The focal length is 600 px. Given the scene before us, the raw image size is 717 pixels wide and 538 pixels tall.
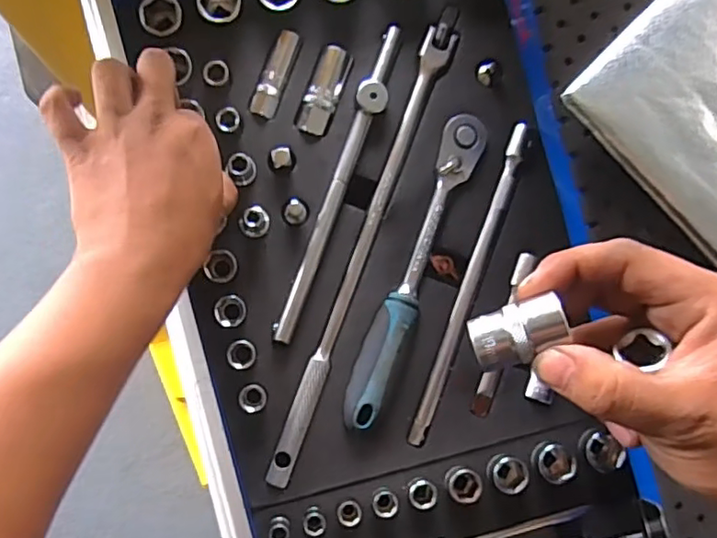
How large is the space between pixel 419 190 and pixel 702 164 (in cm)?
17.8

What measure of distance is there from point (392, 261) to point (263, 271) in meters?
0.095

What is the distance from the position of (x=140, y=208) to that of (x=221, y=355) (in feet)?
0.443

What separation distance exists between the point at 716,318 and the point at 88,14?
1.359 feet

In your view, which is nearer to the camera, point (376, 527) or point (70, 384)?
point (70, 384)

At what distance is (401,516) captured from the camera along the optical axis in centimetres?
42.1

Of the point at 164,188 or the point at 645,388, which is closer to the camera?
the point at 645,388

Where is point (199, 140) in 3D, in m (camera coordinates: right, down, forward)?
(-0.092, -0.072, 0.345)

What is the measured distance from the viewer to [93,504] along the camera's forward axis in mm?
1110

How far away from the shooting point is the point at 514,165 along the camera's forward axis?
0.466m

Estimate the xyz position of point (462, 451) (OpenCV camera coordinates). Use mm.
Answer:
(76, 136, 438)

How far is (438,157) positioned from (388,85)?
0.065m

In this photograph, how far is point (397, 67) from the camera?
1.521ft

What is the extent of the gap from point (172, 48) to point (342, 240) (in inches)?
7.11

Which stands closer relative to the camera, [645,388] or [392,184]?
[645,388]

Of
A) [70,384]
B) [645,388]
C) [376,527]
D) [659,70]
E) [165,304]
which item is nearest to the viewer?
[645,388]

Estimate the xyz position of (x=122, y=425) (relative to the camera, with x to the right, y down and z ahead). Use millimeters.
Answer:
(-483, 322, 1176)

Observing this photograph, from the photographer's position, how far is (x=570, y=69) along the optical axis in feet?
1.260

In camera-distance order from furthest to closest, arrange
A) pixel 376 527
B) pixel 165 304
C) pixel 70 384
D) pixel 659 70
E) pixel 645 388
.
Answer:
pixel 376 527 > pixel 659 70 > pixel 165 304 > pixel 70 384 > pixel 645 388

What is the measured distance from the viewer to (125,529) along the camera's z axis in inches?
46.52

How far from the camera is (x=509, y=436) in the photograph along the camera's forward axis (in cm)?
44.6

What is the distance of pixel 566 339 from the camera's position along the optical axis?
9.78 inches

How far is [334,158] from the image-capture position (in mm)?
447
